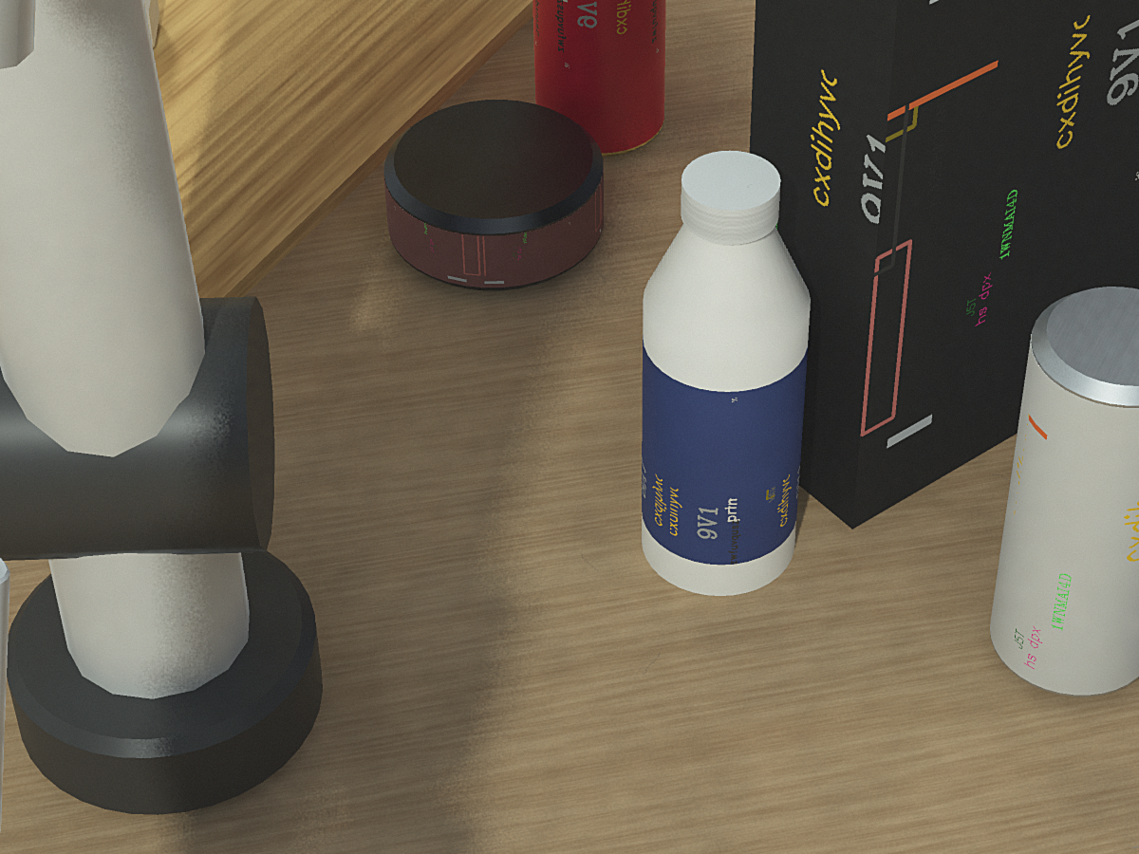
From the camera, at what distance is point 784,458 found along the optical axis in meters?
0.826

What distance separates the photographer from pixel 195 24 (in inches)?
43.35

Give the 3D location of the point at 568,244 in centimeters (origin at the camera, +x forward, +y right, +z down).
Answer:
(97.2, -0.1, -7.0)

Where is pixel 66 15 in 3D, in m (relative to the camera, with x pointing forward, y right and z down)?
(0.587, -0.116, -0.095)

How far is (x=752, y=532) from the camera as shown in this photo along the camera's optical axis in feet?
2.755

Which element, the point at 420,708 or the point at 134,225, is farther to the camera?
the point at 420,708

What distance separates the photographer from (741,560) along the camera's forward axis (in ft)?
2.779

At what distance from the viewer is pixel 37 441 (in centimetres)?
70.7

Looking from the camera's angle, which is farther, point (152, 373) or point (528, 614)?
point (528, 614)

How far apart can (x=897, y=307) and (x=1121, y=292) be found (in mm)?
83

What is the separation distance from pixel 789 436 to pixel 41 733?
0.831ft

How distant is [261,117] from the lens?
1.050 meters

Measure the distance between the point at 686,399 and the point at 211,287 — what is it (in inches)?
9.63

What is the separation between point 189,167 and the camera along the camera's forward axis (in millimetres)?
1025

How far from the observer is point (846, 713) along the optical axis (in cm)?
81.9

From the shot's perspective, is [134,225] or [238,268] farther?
[238,268]

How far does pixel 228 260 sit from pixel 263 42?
14.9 centimetres
